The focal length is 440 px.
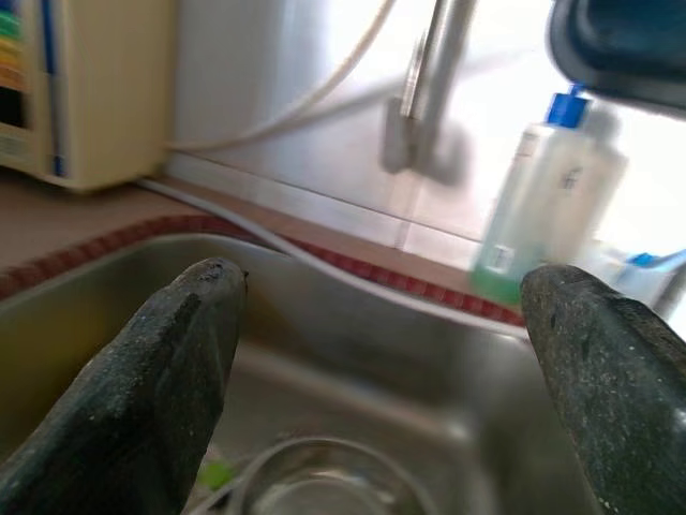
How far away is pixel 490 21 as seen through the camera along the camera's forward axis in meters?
0.421

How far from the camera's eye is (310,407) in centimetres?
46.1

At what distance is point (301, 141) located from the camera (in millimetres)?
502

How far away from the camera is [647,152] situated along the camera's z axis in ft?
1.386

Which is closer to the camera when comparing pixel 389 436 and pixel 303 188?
pixel 389 436

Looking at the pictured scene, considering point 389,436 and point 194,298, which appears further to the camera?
point 389,436

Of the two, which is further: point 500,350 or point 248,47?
point 248,47

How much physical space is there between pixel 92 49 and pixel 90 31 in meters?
0.014

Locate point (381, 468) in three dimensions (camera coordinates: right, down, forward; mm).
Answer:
(36, 211, 415)

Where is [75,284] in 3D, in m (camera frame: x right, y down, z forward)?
(-0.214, 0.027, 0.339)

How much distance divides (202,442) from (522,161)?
40.6 cm

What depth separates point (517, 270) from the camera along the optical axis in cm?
43.1

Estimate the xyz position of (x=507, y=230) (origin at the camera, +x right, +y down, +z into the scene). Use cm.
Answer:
(16.2, -2.1, 42.4)

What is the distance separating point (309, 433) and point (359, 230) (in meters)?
0.235

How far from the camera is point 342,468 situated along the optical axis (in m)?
0.406

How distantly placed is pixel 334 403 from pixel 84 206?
0.330 metres

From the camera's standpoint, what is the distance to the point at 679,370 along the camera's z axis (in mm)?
61

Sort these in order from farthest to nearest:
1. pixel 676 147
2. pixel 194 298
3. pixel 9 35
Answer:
pixel 676 147 → pixel 9 35 → pixel 194 298

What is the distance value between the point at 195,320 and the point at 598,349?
0.224 ft

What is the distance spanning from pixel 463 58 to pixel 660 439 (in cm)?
44.6

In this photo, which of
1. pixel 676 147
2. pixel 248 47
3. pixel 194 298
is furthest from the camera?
pixel 248 47

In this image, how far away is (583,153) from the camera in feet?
1.282

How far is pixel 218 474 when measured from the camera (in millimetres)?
371
